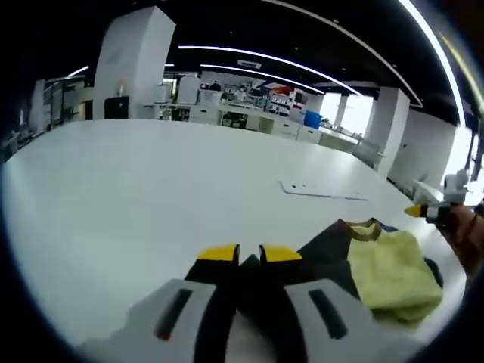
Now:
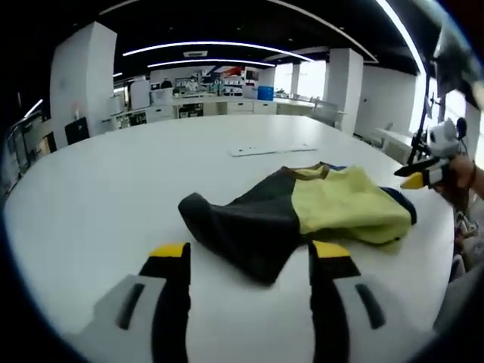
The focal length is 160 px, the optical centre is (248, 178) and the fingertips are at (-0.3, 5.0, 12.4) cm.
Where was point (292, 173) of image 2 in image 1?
[348, 229]
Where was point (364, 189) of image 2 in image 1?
[411, 262]
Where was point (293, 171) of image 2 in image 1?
[349, 226]
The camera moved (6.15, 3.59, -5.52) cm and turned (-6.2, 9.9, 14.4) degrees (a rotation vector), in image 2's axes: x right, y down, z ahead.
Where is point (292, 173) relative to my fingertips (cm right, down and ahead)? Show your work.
Match in image 1: (348, 229)
Lens distortion: too large to triangulate
Estimated depth ≈ 33.4 cm
Right of the camera ≈ 9.4 cm
Down from the camera ≈ -1.0 cm
From the fingertips = (right, down, depth) - fingertips = (9.4, -1.0, 33.4) - (-0.3, 5.0, 12.4) = (9.7, -6.0, 21.0) cm
If I closed now, would that point be between the fingertips? no
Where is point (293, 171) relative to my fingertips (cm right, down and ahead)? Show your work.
Match in image 1: (349, 226)
Lens distortion: too large to triangulate
Estimated depth ≈ 34.0 cm
Right of the camera ≈ 9.9 cm
Down from the camera ≈ -1.5 cm
From the fingertips = (right, down, depth) - fingertips = (9.9, -1.5, 34.0) - (-0.3, 5.0, 12.4) = (10.2, -6.5, 21.6) cm
If I closed now, would that point be between the fingertips? no
